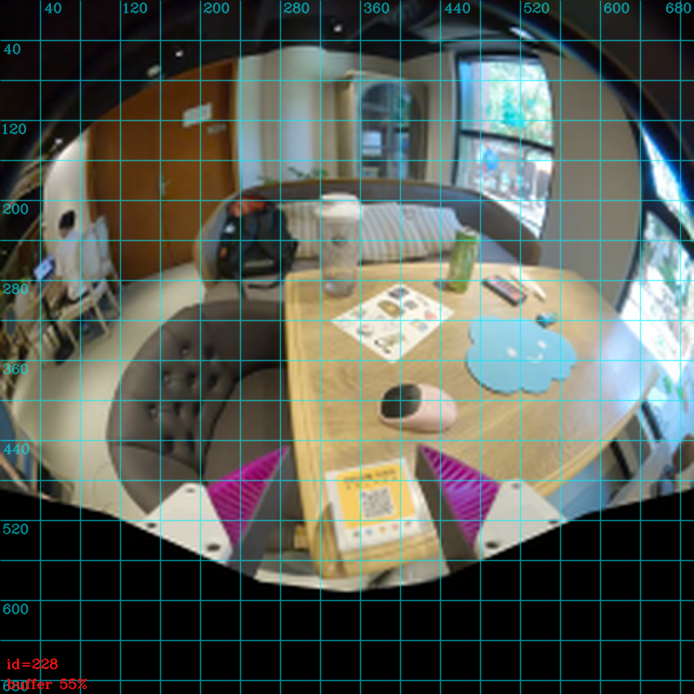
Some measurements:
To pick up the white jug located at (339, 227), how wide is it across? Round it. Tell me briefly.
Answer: The white jug located at (339, 227): about 8 cm.
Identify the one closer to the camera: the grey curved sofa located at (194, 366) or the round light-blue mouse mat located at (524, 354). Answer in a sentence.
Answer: The round light-blue mouse mat is nearer the lens.
